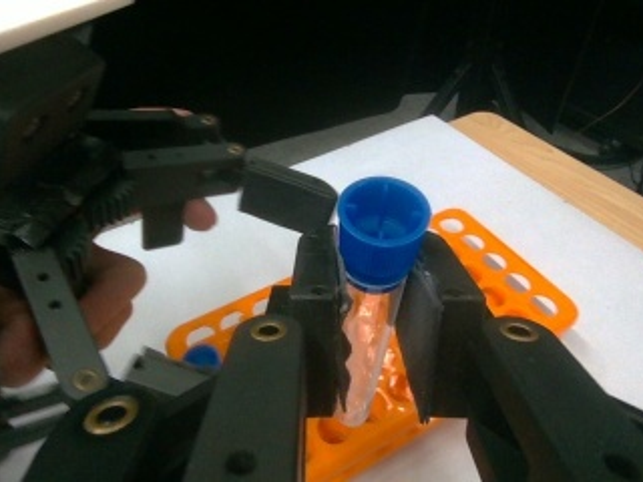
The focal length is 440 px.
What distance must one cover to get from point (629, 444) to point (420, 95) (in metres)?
1.739

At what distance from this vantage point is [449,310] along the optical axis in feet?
0.235

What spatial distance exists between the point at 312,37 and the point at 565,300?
1.069 m

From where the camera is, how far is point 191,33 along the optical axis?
1.001 metres

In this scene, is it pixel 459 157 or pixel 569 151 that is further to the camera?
pixel 569 151

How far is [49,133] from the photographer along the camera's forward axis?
144 mm

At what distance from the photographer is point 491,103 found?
1.483 meters

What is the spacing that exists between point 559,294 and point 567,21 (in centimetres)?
123.1

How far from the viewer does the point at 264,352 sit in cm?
6.5

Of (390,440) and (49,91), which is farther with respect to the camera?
(390,440)

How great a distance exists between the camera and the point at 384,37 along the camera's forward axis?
1.283 meters

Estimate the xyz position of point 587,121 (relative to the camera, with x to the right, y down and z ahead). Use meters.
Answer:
(0.849, -0.381, 1.376)

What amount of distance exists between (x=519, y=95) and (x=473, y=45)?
22.3 cm

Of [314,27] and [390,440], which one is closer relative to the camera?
[390,440]

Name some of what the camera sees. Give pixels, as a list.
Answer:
- blue cap [384,229]

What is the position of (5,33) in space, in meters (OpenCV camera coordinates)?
(-0.080, -0.053, 0.111)

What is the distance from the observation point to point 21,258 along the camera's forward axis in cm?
13.0

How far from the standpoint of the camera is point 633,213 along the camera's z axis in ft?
1.425
